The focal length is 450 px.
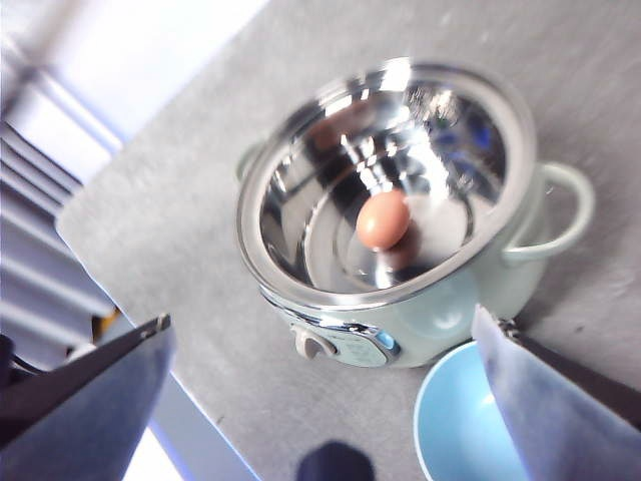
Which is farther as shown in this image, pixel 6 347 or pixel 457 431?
pixel 6 347

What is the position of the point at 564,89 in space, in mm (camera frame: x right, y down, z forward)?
(246, -156, 474)

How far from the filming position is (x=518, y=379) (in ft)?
0.351

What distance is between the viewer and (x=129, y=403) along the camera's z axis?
101 millimetres

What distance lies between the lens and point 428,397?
0.321m

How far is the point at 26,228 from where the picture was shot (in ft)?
4.559

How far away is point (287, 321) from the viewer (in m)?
0.346

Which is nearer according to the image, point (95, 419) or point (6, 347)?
point (95, 419)

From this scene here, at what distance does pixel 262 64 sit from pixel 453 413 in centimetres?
63.3

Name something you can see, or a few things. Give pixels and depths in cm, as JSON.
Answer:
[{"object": "brown egg", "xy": [383, 219], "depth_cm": 37.6}]

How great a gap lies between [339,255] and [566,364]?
33.1 cm

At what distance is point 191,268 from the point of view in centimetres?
56.9

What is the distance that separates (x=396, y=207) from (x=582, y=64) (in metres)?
0.284

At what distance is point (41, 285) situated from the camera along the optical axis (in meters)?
1.468

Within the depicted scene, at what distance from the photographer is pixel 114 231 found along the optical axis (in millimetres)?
678

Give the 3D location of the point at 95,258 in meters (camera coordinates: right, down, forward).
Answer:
(-0.339, 0.028, 0.661)

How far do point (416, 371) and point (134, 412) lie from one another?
0.316 meters

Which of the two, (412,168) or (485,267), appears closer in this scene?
(485,267)
